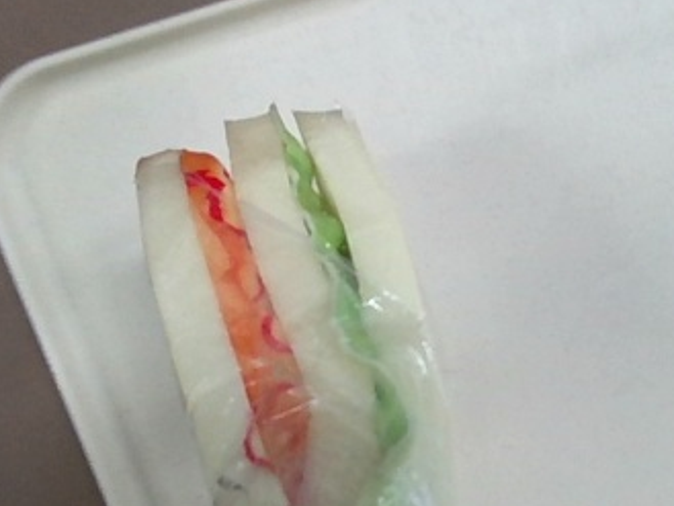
Looking through the camera, the spot at (662, 261) is about 27.7 cm away.
The estimated depth of the spot at (420, 179) from the camera is 27.3 cm.
Measured in 3D, the distance from the spot at (283, 332) to the spot at (472, 181) is 14.6 cm.
In the real scene, the spot at (199, 68) and the spot at (558, 91) are separated by 12.1 cm, point to point.
The estimated depth of the spot at (472, 181) from the camera is 27.3 cm.
From the lens, the spot at (199, 68) is about 26.9 cm away.
The camera sees the spot at (341, 367) at a depth of 14.0 cm.
